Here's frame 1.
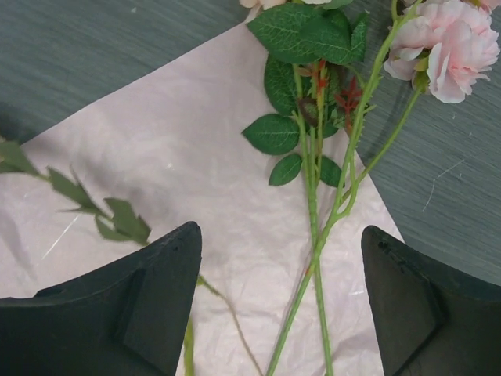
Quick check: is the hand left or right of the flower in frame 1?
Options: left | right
left
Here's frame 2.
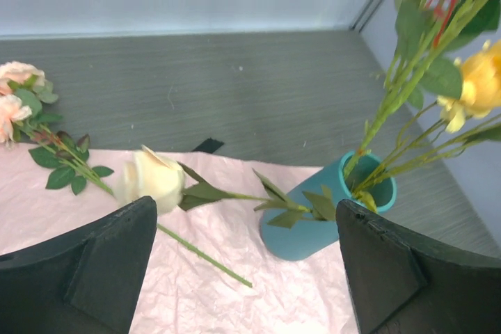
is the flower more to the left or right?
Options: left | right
left
